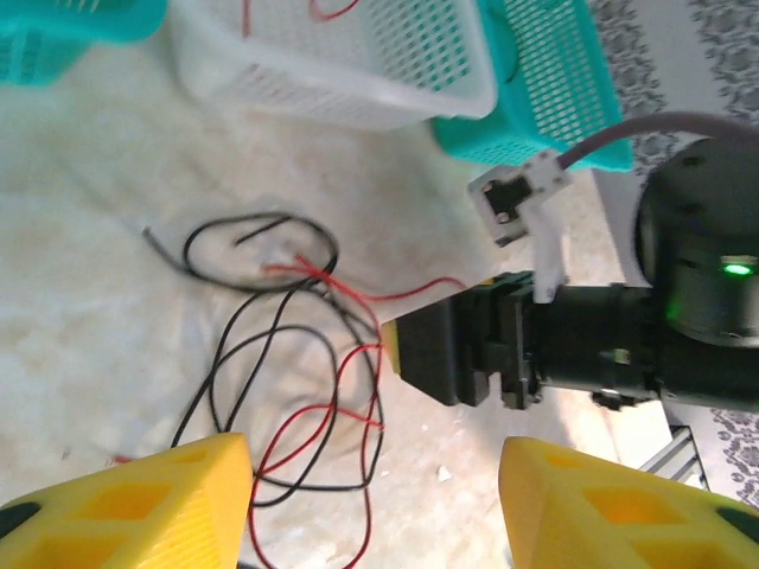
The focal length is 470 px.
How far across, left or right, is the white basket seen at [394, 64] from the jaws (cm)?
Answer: 1.7 centimetres right
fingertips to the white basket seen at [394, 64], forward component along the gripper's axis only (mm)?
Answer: roughly 418 millimetres
